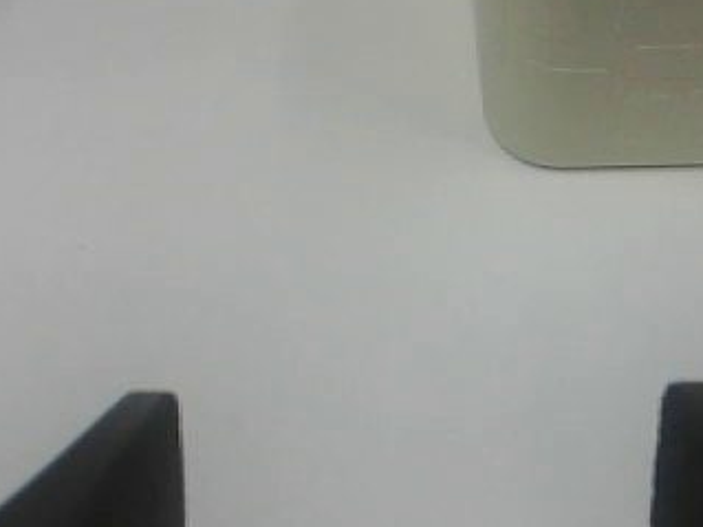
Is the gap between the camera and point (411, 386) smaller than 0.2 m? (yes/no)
no
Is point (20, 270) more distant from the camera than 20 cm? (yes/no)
yes
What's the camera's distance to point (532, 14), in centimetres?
~38.2 cm
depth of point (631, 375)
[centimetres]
~39.4 cm
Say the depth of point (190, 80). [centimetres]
~48.9 cm
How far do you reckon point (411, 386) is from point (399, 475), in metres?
~0.033 m
